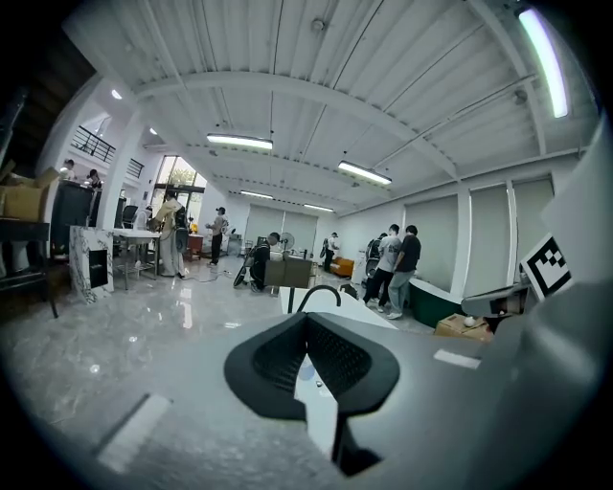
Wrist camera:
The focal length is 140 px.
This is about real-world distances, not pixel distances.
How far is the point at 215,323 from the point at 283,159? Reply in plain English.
~351 cm
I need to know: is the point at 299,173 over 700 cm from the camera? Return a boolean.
false
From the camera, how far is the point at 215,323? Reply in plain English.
I'd estimate 140 cm.
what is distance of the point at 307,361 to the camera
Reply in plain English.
40 cm from the camera.
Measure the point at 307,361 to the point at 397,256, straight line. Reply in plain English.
Just about 246 cm.
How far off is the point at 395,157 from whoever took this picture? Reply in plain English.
The camera is 237 cm from the point at 395,157.
